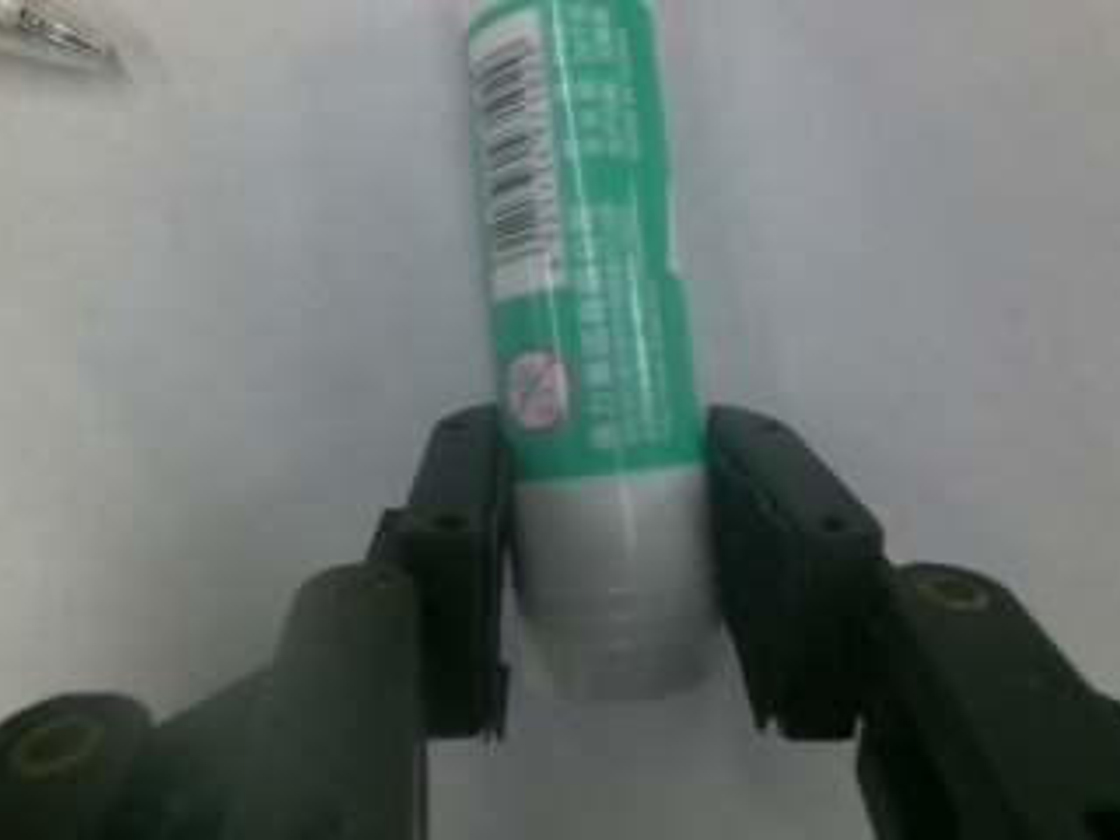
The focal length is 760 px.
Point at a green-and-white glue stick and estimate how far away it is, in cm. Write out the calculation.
Position in the image: (596, 407)
Opposite edges: (494, 356), (689, 338)
Apparent span = sqrt((689 - 494)^2 + (356 - 338)^2) = 196 px
True span: about 2.0 cm
Depth = focal length * true span / apparent span = 760 * 2.0 / 196 = 7.8 cm
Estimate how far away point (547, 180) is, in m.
0.075
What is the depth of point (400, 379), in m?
0.112
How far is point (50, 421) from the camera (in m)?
0.113
